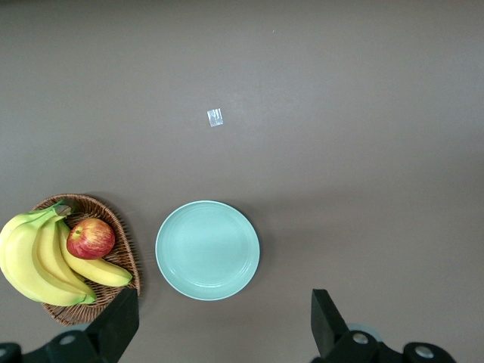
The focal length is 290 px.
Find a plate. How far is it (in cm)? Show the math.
Location: (207, 249)
Opposite edges: (171, 213), (244, 287)
Apparent size = √((244 − 171)² + (287 − 213)²) = 104 px
True size ≈ 19.9 cm
Distance from the camera = focal length × true size ÷ apparent size = 290 × 19.9 ÷ 104 = 55.5 cm
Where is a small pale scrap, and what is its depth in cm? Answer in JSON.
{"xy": [215, 116], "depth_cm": 54.6}
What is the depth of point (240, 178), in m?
0.56
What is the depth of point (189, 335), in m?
0.61
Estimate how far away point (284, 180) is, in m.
0.56
